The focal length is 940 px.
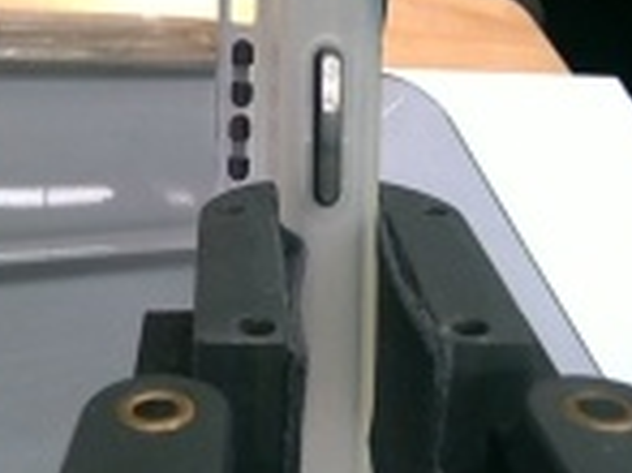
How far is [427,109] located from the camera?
0.485m

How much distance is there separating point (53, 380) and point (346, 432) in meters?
0.226

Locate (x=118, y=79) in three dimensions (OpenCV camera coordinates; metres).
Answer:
(-0.086, -0.068, 0.396)

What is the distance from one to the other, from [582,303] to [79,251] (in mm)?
242

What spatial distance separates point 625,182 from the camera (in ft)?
1.745

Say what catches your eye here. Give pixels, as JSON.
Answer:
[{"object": "phone", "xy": [303, 126]}]

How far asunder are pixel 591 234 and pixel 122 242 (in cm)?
25.5

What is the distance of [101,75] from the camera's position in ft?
1.284

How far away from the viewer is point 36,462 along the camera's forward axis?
0.283 metres

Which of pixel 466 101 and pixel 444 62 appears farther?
pixel 444 62

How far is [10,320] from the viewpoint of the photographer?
30.6cm

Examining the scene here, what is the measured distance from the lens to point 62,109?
371mm

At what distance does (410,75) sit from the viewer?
501 millimetres

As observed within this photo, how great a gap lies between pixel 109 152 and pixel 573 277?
231mm

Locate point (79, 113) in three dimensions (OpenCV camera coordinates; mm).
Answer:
(-97, -50, 374)

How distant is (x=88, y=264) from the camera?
1.093 feet

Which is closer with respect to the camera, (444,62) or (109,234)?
(109,234)
